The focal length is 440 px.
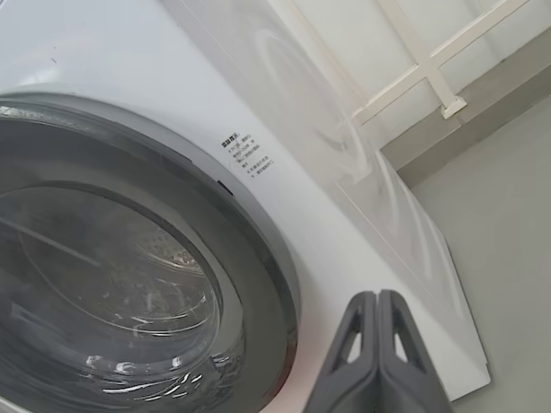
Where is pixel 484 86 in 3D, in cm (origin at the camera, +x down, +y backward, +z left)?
(-37.0, -131.2, -63.1)

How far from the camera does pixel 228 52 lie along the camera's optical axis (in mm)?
504

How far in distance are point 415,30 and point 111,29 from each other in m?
1.135

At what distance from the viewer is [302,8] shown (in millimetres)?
1387

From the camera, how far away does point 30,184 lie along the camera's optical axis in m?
0.498

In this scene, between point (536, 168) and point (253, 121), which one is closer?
point (253, 121)

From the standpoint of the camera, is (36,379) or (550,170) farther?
(550,170)

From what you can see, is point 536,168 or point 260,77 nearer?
point 260,77

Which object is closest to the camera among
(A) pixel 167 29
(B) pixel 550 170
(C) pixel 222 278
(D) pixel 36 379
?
(A) pixel 167 29

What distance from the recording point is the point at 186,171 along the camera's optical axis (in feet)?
1.426

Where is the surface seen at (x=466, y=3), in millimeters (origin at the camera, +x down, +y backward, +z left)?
(-605, -1310, -562)

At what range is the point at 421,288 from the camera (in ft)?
1.773

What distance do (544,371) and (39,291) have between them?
27.95 inches

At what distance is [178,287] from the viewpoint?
1.998 feet

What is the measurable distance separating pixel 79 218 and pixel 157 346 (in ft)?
0.729

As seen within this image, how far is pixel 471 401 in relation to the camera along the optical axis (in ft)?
1.983

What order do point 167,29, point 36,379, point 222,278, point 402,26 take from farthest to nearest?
point 402,26 → point 36,379 → point 222,278 → point 167,29

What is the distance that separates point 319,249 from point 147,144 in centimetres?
20.6

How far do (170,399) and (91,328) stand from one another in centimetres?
15.7

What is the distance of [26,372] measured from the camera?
2.144ft

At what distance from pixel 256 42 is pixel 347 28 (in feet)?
2.886

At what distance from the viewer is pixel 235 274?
48.9 cm

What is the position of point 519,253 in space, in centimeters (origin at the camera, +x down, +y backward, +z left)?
(8.4, -76.8, -45.6)
